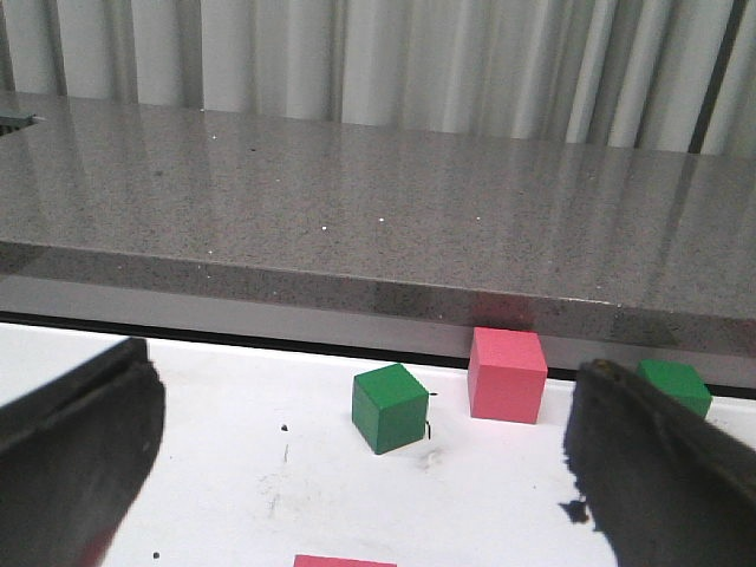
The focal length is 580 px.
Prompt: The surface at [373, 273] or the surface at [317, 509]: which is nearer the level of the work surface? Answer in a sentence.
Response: The one that's lower is the surface at [317, 509].

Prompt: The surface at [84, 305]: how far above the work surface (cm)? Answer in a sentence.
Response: Measured up from the work surface, the surface at [84, 305] is at 2.6 cm.

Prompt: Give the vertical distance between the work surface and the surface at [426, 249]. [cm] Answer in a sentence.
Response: The surface at [426, 249] is 9.4 cm above the work surface.

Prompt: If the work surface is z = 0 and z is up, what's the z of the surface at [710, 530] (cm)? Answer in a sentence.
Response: Measured up from the work surface, the surface at [710, 530] is at 30.8 cm.

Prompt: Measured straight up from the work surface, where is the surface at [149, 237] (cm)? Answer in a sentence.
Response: The surface at [149, 237] is 9.5 cm above the work surface.

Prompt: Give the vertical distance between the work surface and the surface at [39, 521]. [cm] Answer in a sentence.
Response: Relative to the work surface, the height of the surface at [39, 521] is 30.4 cm.

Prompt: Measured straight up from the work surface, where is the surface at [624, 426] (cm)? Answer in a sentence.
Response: Relative to the work surface, the height of the surface at [624, 426] is 30.7 cm.

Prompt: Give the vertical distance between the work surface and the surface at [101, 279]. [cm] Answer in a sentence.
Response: The surface at [101, 279] is 6.2 cm above the work surface.

